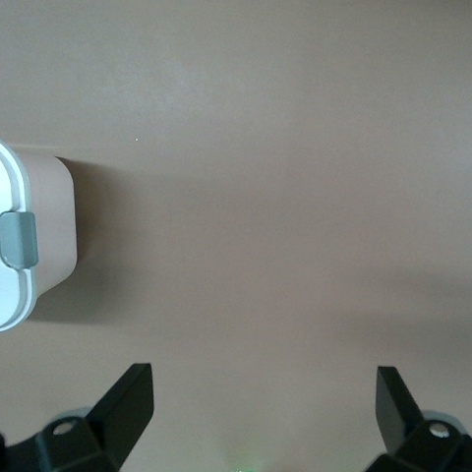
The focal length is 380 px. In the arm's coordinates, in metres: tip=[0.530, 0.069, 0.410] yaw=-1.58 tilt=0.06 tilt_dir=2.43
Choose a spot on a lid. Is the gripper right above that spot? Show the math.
Lid: pixel (6, 221)
Spot straight below the gripper: (294, 232)
Error right in the image ≈ -0.312 m
Error up in the image ≈ 0.040 m
Image right, in the arm's axes = (cos(yaw), sin(yaw)) = (cos(-1.58), sin(-1.58)) = (-0.009, -1.000)
Image up, in the arm's axes = (-sin(yaw), cos(yaw)) = (1.000, -0.009)
Move = error right × image right + error up × image up = -0.312 × (-0.009, -1.000) + 0.040 × (1.000, -0.009) = (0.043, 0.312) m
Target = tip + move = (0.530, 0.069) + (0.043, 0.312) = (0.573, 0.381) m
Length of the move = √(0.043² + 0.312²) = 0.315 m
Lined up (within 0.02 m)? 0.315 ≥ 0.02, so no
